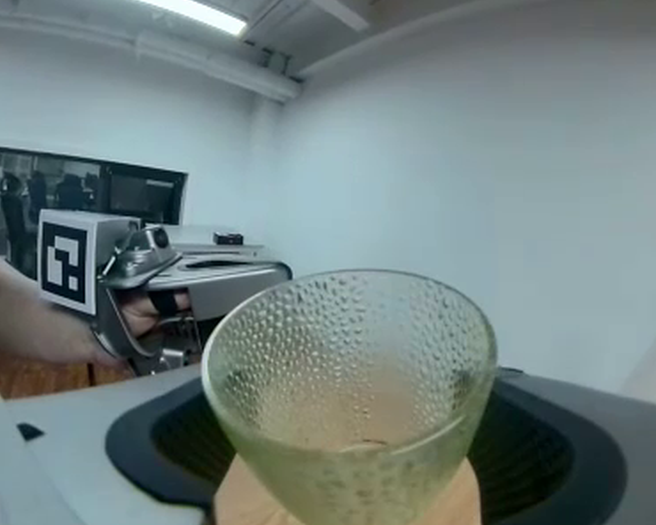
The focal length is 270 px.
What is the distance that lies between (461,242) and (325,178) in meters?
1.183

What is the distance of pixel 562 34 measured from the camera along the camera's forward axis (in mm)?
646

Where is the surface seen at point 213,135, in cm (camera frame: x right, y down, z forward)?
(-125.3, -133.1, 259.9)

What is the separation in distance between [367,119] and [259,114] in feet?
4.811

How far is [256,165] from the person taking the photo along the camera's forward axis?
8.803 ft

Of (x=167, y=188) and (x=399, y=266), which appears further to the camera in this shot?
(x=167, y=188)

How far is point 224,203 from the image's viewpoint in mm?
2900

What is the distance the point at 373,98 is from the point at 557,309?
5.322ft

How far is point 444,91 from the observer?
1.188 m

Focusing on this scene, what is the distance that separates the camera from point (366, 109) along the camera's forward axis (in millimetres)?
1640

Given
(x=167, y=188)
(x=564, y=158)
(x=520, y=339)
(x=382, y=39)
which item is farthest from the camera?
(x=167, y=188)

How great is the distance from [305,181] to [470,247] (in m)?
1.480

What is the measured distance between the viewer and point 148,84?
2052 millimetres

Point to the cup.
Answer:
(350, 398)

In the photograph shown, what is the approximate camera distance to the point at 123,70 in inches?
73.30

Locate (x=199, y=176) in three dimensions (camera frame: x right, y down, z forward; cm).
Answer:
(-139.1, -89.2, 266.3)

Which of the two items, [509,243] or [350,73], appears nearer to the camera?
[509,243]

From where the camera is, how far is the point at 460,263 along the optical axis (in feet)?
3.979
